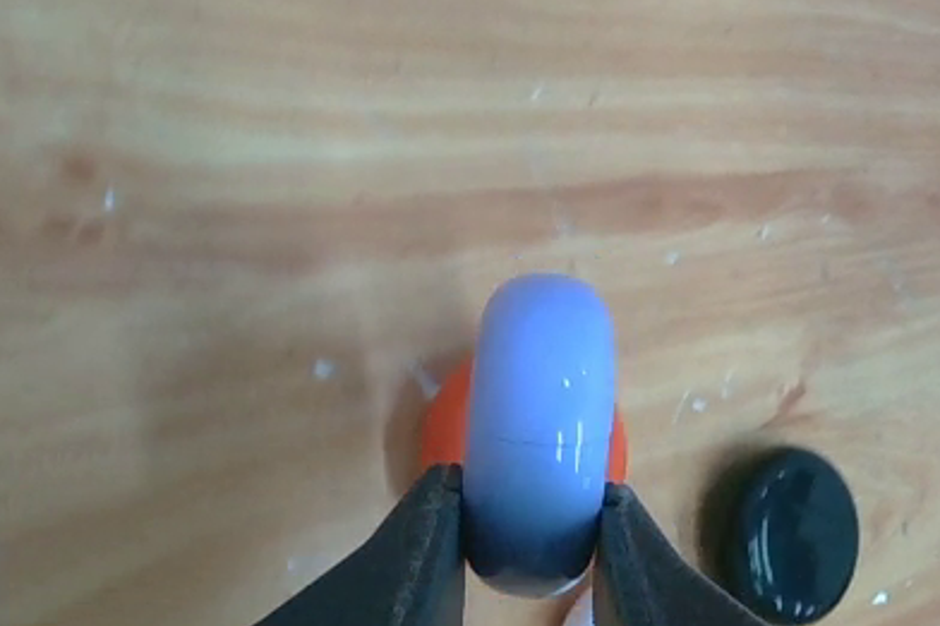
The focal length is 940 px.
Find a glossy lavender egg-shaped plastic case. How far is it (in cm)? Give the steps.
Position in the image: (543, 380)
Endpoints: (527, 593), (550, 275)
Apparent size = √((550 − 527)² + (593 − 275)²) = 319 px
True size ≈ 4.6 cm
Distance = focal length × true size / apparent size = 940 × 4.6 / 319 = 13.6 cm
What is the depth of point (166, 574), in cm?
17.2
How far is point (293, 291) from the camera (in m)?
0.190
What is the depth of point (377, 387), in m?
0.199
